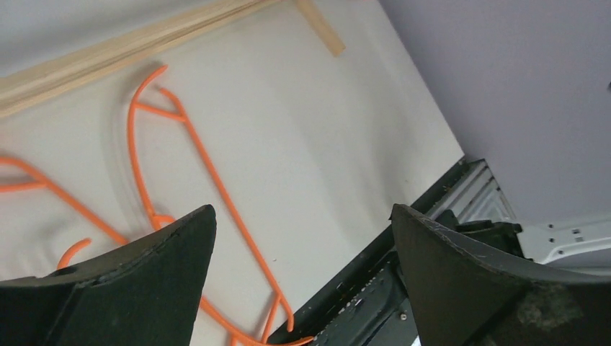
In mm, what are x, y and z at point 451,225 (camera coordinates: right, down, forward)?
(271, 97, 579)

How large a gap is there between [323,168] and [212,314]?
0.250m

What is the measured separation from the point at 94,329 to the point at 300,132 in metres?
0.422

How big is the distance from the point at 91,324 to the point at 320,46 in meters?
0.552

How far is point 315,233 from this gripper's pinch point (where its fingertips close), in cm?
29.8

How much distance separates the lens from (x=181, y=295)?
108 mm

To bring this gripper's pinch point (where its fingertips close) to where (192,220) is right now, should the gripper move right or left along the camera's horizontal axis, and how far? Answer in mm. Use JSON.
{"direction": "left", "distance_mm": 43}

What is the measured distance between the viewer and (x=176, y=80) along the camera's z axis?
15.57 inches

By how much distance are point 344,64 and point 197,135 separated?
310 millimetres

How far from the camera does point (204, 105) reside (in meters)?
0.406

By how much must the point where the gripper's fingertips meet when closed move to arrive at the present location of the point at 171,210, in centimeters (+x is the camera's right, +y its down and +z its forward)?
(-15.3, 2.3, 20.1)

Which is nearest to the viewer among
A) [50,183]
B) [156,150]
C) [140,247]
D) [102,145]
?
[140,247]

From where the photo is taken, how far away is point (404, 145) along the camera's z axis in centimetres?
59.3

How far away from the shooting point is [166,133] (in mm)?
371

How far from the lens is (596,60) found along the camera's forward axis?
0.522m

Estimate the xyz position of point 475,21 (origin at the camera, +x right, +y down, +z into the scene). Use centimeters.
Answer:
(34.0, -30.8, 62.0)

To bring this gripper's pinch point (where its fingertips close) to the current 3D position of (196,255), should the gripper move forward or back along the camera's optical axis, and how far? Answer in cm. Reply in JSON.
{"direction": "back", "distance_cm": 2.7}

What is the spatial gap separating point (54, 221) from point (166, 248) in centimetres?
28.1

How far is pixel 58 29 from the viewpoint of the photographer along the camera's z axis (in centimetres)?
34.2

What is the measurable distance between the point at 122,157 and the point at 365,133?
37.5 cm

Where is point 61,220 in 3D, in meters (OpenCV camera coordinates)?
(-0.239, 0.045, 0.298)

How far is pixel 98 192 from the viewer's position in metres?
0.319

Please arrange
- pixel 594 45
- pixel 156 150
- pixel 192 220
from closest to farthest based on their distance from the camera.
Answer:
pixel 192 220 → pixel 156 150 → pixel 594 45

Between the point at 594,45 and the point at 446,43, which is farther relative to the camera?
the point at 446,43

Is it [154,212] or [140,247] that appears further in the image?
[154,212]

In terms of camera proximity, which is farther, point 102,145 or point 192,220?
point 102,145

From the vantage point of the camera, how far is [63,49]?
33.9cm
